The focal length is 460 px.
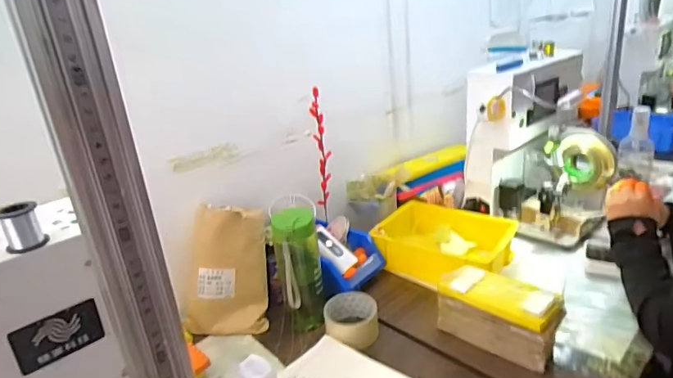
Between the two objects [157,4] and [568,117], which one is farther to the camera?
[568,117]

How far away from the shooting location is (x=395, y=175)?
95.4 cm

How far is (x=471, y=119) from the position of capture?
95.3cm

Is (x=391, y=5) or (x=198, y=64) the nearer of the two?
(x=198, y=64)

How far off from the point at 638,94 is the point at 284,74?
1.350m

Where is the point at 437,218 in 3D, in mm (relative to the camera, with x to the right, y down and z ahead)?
(212, 62, 947)

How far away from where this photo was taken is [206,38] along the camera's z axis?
730 millimetres

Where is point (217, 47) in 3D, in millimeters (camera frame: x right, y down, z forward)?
(-192, -229, 744)

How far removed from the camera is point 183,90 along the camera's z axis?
2.359ft

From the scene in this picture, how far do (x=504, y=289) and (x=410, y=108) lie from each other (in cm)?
58.6

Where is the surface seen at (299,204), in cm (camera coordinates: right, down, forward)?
(-7.1, 2.9, 89.0)

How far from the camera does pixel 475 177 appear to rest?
0.972 m

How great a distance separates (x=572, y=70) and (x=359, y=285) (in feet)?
2.311

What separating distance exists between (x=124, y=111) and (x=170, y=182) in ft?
1.604

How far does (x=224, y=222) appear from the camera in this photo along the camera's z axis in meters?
0.738

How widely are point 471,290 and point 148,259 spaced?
48.1 centimetres

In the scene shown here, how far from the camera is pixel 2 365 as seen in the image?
358mm

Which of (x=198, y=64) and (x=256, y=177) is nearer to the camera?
(x=198, y=64)

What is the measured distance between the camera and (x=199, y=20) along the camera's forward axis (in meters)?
0.720

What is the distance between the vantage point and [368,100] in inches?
39.32

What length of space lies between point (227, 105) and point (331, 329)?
1.334 feet

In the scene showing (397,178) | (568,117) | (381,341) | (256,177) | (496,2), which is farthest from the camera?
(568,117)

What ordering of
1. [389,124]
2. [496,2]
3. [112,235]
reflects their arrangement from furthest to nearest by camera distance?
[496,2]
[389,124]
[112,235]
